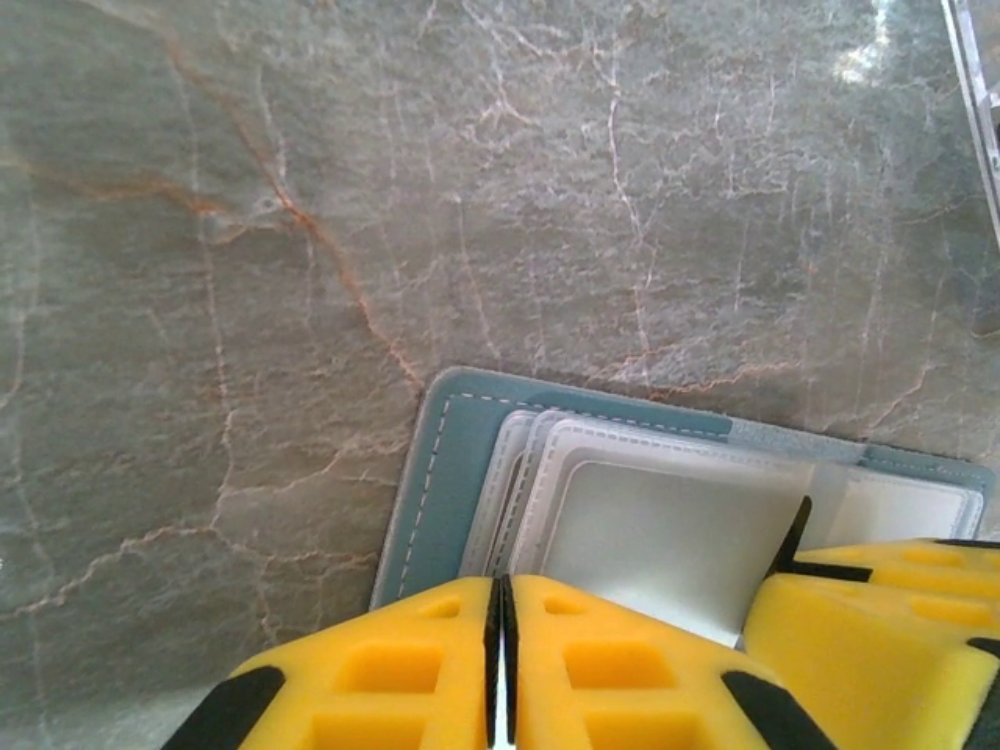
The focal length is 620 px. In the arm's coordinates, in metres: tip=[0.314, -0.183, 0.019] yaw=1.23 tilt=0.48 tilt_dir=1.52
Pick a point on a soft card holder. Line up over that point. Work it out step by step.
Soft card holder: at (446, 469)
Where the gripper would land: (476, 572)
Offset right in the picture: about -0.004 m
Offset up in the picture: about 0.021 m
Picture right, in the arm's axes = (cos(yaw), sin(yaw)) = (cos(1.23), sin(1.23)) = (0.334, 0.942)
Picture up, in the arm's axes = (-sin(yaw), cos(yaw)) = (-0.942, 0.334)
Move = offset right * picture right + offset up * picture up = -0.004 * (0.334, 0.942) + 0.021 * (-0.942, 0.334) = (-0.021, 0.003) m
Goal = tip + move = (0.314, -0.183) + (-0.021, 0.003) = (0.293, -0.180) m
Distance to move = sqrt((-0.021)^2 + 0.003^2) = 0.021 m
Lined up before the move (within 0.02 m)? 0.021 >= 0.02, so no
